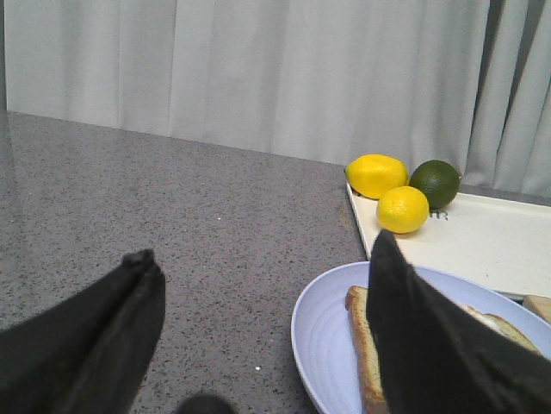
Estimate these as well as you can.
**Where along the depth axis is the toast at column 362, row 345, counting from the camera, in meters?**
Around 0.311 meters.

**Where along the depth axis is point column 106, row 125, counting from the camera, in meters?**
About 0.753 meters.

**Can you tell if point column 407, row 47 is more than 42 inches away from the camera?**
No

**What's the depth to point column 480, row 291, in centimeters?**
About 38.1 centimeters from the camera.

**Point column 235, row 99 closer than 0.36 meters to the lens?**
No

